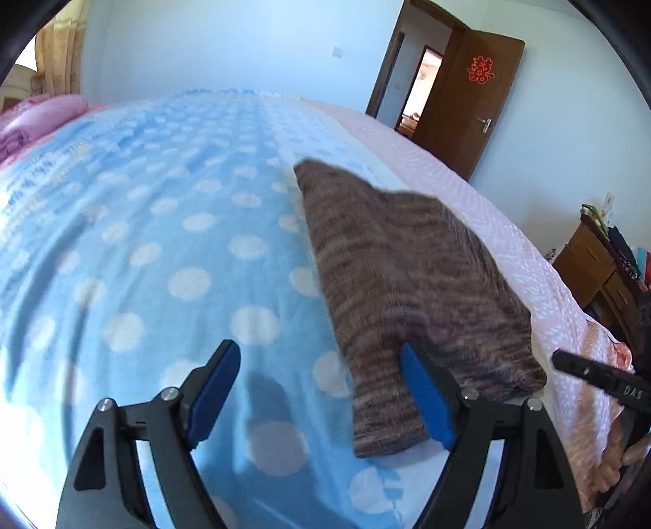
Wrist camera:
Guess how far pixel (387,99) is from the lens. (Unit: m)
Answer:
3.262 m
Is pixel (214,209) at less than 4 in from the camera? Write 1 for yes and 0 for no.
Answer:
0
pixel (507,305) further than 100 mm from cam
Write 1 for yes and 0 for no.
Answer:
1
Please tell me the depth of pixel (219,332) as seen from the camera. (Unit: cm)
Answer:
14.1 cm
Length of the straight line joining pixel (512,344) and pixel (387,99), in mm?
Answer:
4444 mm
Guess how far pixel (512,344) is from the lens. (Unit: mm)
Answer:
174 mm
